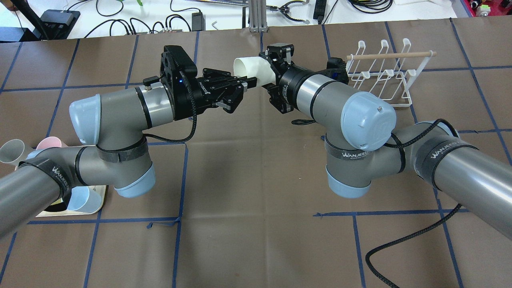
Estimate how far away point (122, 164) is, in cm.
48.3
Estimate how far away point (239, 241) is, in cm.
76.5
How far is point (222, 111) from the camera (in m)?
0.938
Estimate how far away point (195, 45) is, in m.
1.062
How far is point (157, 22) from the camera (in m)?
1.214
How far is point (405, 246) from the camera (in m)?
0.739
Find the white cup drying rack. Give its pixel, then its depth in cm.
(403, 85), 92.6 cm
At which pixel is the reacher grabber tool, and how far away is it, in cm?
(285, 7), 121.6 cm
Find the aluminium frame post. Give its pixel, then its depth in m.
(257, 22), 1.028 m
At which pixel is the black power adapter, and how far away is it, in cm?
(321, 5), 120.7 cm
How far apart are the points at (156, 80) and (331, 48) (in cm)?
74.8
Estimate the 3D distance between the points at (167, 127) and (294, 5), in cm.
78.0
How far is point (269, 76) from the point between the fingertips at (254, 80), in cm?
3.3
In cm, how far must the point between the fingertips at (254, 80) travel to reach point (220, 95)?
9.8
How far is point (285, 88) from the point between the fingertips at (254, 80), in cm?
10.2
